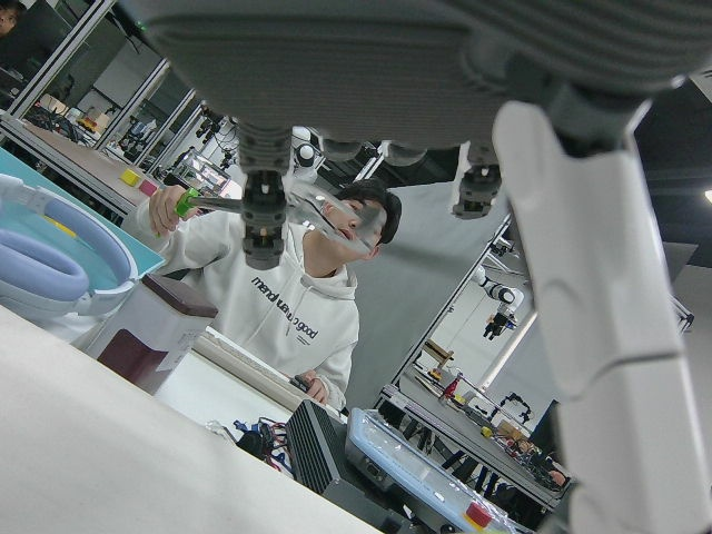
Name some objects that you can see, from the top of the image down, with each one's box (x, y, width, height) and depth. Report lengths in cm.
- blue headphones: [0, 174, 138, 145]; 39.3 cm
- light blue plastic case: [346, 408, 171, 126]; 62.9 cm
- red button: [466, 501, 26, 27]; 62.0 cm

